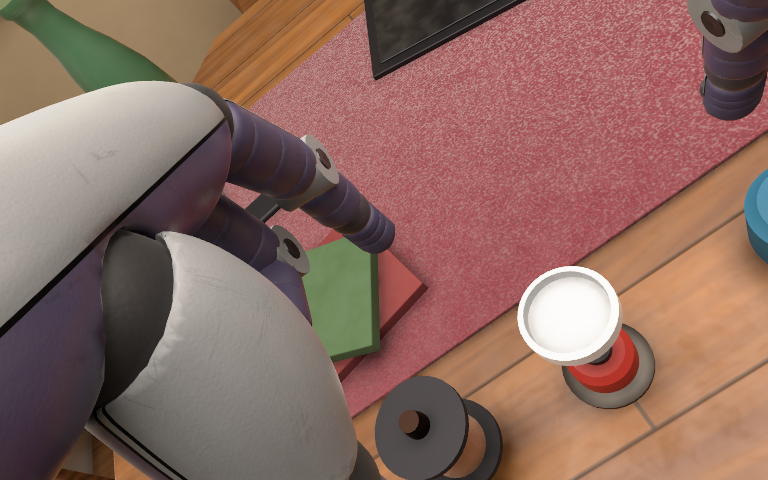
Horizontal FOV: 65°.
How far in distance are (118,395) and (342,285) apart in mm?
761

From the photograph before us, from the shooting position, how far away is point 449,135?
92.2 cm

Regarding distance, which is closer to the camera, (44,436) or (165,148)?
(44,436)

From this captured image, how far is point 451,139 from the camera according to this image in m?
0.915

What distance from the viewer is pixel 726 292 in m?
0.622

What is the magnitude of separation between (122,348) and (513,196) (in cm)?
76.4

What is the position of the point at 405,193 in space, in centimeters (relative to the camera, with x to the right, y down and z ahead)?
(3.3, -7.0, 91.3)

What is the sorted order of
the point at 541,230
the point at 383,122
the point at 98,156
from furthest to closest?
the point at 383,122 → the point at 541,230 → the point at 98,156

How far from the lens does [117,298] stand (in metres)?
0.075

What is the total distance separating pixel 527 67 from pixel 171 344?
902 millimetres

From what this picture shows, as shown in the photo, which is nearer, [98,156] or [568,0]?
[98,156]

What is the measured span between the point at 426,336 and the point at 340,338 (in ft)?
0.374

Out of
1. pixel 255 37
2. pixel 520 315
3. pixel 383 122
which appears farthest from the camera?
pixel 255 37

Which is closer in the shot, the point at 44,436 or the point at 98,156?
the point at 44,436

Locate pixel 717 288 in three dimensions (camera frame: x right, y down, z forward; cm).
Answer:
(34.8, 5.1, 62.9)

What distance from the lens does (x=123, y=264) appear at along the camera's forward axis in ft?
0.255

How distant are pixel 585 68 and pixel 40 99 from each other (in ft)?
7.889

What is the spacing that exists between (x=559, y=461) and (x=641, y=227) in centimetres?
28.2

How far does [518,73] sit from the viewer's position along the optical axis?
907 mm

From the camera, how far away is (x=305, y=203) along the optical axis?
184 mm

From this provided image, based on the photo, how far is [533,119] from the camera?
85.1 centimetres

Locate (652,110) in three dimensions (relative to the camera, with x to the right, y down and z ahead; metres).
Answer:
(0.338, -0.163, 0.758)

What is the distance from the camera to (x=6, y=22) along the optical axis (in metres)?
2.267
